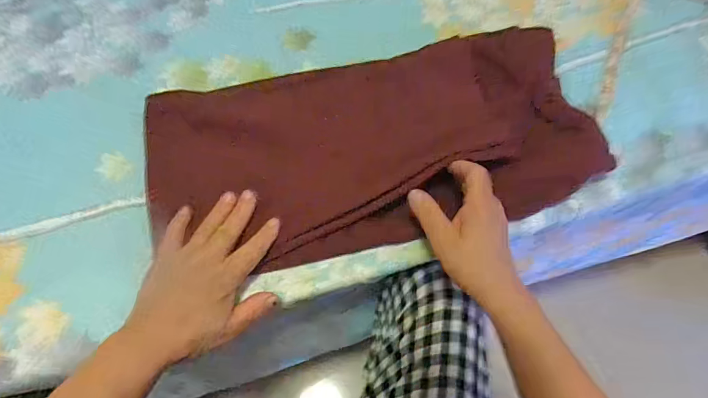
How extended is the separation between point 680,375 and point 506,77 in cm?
63.0

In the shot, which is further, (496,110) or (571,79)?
(571,79)

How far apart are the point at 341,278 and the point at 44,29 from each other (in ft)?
1.582

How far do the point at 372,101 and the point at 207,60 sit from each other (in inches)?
8.48

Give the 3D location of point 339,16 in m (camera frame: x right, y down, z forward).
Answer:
(-0.019, -0.235, 0.530)

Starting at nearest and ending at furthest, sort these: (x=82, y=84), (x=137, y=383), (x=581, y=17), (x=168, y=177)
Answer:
1. (x=137, y=383)
2. (x=168, y=177)
3. (x=82, y=84)
4. (x=581, y=17)

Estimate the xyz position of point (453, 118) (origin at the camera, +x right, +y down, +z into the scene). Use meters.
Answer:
(0.104, -0.085, 0.430)

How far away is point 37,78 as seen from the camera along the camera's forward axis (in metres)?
0.481

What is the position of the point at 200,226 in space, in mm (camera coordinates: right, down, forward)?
(-144, 25, 385)

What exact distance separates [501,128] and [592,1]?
281mm

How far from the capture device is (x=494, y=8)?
539mm

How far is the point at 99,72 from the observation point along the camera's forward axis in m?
0.487

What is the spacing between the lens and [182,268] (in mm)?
362

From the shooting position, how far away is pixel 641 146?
1.483 feet

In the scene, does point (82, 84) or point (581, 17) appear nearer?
point (82, 84)

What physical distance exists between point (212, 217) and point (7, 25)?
0.398m

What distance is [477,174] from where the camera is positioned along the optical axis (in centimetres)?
36.9

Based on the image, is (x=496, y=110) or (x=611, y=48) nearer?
(x=496, y=110)

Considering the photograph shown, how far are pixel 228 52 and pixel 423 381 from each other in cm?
43.8

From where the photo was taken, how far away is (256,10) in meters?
0.537

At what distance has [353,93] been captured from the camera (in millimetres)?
449

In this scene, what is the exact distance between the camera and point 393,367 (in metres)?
0.426

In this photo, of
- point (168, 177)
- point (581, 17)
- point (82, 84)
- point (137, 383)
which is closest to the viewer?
point (137, 383)
